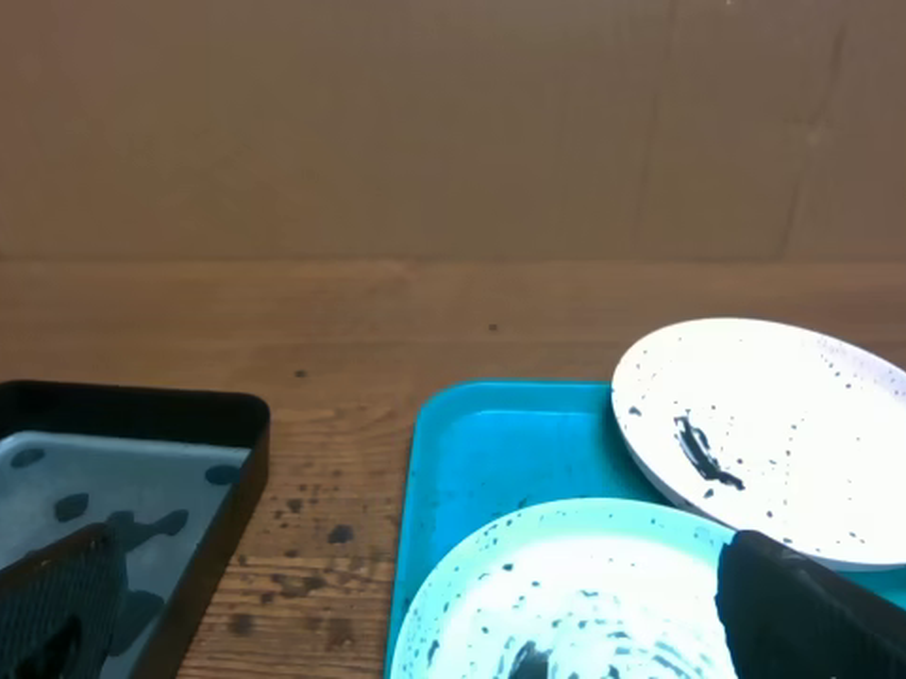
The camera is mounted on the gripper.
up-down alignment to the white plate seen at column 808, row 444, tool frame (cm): 13.0 down
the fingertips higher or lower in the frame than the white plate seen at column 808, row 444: lower
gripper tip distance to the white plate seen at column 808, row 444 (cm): 32.9
